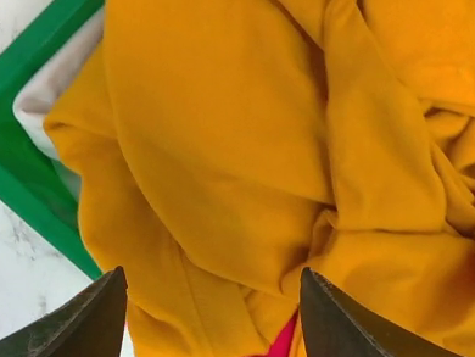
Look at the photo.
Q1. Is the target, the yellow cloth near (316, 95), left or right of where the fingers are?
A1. right

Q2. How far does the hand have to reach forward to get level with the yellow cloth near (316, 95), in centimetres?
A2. 7.5

